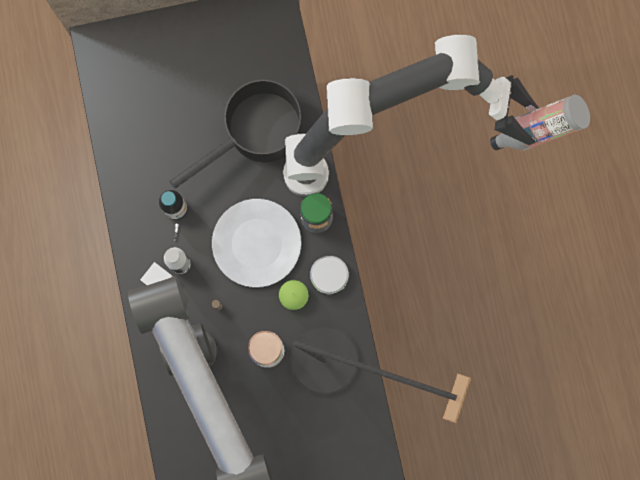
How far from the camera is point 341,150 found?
3.622m

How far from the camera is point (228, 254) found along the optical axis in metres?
2.618

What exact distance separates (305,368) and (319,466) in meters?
0.216

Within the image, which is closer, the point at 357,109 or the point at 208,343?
the point at 357,109

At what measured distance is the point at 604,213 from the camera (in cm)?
358.5

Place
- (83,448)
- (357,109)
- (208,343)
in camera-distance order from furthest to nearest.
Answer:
(83,448) → (208,343) → (357,109)

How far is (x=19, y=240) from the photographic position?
358.8 cm

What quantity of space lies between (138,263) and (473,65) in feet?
3.014

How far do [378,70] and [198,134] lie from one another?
1.132 m

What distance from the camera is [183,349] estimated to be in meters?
2.212

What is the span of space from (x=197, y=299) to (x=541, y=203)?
1.393 m

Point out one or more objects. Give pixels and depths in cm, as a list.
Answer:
- can [266,349]: 248.4 cm

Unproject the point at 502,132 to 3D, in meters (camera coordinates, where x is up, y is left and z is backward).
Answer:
(0.209, -0.354, -2.257)

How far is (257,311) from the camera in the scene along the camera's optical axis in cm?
260.7

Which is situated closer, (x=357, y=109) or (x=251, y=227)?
(x=357, y=109)

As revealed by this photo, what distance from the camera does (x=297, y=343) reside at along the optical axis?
229.8 cm

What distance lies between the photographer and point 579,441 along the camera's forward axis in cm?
348.2

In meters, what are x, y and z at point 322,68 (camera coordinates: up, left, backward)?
(0.540, -0.008, -3.662)
